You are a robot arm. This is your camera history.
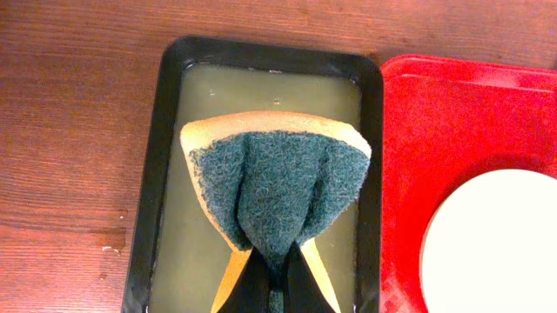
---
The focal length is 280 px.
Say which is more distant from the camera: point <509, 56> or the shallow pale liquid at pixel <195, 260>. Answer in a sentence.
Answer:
Point <509, 56> is further.
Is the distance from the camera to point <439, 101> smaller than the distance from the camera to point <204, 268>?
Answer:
No
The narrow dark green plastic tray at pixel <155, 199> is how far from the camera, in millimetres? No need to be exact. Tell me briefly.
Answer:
About 234 millimeters.
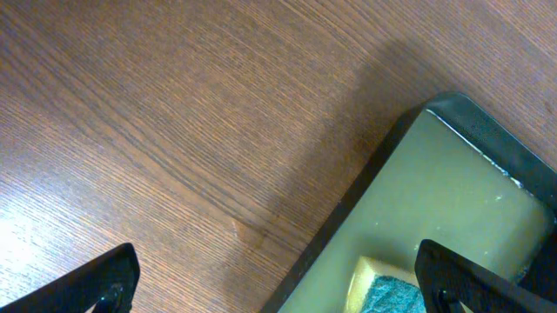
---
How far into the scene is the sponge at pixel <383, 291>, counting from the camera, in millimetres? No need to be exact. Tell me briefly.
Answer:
Somewhere near 211 millimeters.
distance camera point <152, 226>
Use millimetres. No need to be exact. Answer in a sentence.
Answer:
I'd say 219 millimeters.
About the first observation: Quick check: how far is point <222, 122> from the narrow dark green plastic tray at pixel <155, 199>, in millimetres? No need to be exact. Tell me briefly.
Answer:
189 millimeters or so.
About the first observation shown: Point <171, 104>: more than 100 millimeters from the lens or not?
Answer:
Yes
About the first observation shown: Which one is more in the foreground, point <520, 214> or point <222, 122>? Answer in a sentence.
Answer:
It looks like point <222, 122> is nearer.
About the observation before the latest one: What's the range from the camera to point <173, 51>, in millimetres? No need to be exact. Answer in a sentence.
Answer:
The camera is 236 millimeters from point <173, 51>.
